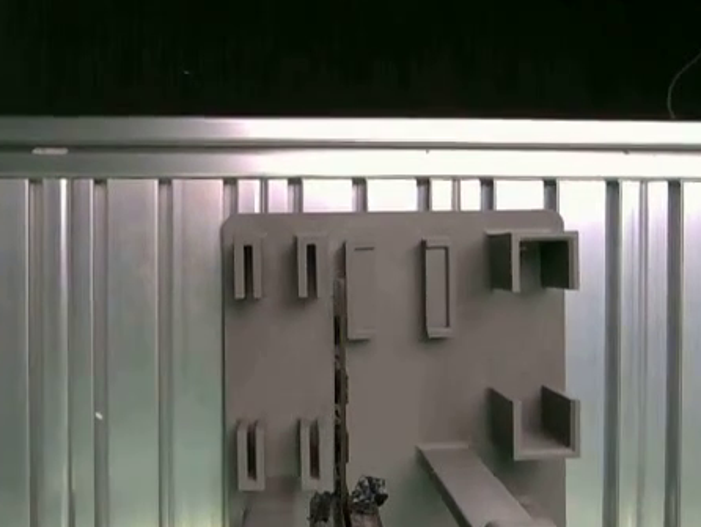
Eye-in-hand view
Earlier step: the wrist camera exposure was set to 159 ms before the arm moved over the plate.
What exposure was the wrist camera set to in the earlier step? 159 ms
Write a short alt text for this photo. A grey plate with slots and raised holders rests on a ribbed silver metal surface.
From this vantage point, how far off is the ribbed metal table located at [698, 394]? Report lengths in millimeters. 407
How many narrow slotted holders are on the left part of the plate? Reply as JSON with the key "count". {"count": 4}
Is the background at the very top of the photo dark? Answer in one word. Yes
